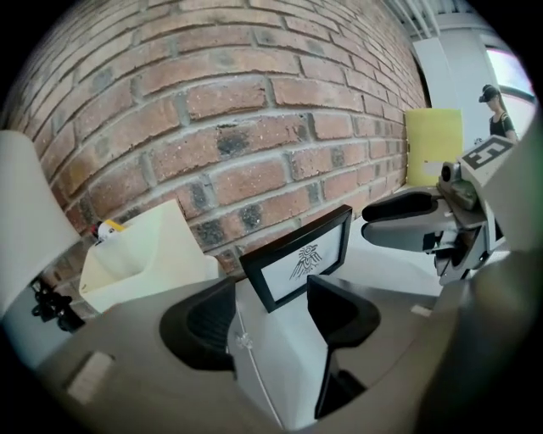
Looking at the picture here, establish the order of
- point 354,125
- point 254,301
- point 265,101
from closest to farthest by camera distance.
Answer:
point 265,101 → point 254,301 → point 354,125

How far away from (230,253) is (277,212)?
0.103 meters

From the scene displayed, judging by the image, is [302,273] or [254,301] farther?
[254,301]

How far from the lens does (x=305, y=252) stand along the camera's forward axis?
0.475 feet

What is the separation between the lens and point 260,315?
15.8cm

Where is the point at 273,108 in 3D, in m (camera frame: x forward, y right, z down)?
(0.151, 0.004, -0.154)

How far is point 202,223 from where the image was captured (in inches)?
6.66

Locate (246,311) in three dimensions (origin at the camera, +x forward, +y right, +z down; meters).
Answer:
(0.167, -0.037, 0.146)

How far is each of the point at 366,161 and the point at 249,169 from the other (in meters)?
0.292

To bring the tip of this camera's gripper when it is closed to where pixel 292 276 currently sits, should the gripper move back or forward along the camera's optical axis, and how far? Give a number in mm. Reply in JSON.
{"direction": "forward", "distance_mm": 42}

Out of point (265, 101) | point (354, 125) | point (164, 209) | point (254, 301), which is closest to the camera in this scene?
point (164, 209)

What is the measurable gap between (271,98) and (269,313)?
30.9cm

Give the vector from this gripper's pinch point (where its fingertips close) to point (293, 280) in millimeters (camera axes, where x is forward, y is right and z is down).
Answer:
(46, 21, 31)

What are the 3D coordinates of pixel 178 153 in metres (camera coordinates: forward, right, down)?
(0.129, -0.114, -0.076)

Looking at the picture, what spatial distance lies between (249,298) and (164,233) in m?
0.164

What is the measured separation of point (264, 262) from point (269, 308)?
91mm

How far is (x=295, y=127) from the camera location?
173 millimetres

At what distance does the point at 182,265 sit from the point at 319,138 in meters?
0.260

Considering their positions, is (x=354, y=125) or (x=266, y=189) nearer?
(x=266, y=189)

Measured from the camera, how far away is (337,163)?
0.226 m

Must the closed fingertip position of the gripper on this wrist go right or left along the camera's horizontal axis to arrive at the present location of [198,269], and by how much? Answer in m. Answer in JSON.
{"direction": "left", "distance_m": 0.090}

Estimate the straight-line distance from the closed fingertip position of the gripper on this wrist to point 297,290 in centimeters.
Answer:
8.8

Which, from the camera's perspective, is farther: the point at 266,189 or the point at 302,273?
the point at 266,189

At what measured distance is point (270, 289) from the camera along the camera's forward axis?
0.463ft

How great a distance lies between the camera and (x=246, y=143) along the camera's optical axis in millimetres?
157

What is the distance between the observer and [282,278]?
14.5 centimetres

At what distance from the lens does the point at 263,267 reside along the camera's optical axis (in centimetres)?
12.3
